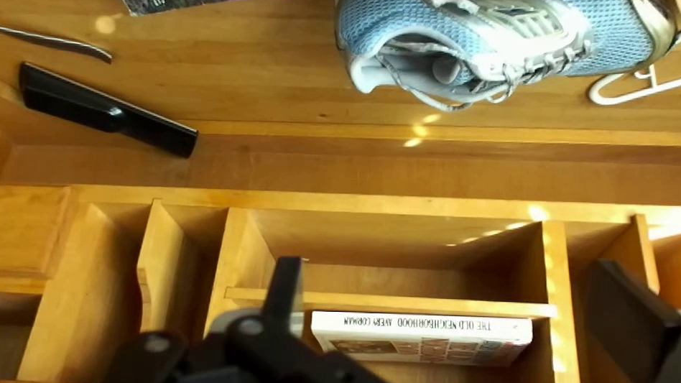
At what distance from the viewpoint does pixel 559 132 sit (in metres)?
0.602

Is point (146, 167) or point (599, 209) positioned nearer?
point (599, 209)

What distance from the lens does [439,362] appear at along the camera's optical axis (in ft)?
1.651

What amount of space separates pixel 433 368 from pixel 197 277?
265mm

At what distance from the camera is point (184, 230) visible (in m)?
0.525

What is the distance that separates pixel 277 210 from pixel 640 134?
41.9 cm

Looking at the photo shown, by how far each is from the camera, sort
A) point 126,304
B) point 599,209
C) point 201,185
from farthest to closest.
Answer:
point 201,185 > point 126,304 > point 599,209

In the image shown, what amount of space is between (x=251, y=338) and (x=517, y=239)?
0.420m

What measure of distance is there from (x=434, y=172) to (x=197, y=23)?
312 mm

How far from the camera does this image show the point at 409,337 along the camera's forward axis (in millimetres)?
431

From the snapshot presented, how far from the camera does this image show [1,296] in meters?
0.459

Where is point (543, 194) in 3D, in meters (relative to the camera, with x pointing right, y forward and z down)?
(0.238, 0.618, 0.004)

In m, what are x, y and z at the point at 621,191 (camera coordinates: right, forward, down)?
(0.327, 0.614, 0.000)

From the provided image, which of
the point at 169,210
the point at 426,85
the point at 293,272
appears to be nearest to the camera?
the point at 293,272

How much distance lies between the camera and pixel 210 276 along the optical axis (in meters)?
0.582

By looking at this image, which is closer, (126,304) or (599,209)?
(599,209)

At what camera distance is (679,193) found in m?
0.608

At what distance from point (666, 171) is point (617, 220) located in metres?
0.233

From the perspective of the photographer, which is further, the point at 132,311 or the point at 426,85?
the point at 132,311

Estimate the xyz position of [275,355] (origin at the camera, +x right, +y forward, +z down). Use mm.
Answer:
(-13, 102, 32)

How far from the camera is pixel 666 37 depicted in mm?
408

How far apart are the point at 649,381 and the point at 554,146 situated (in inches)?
20.44

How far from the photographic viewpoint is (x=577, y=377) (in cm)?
39.4
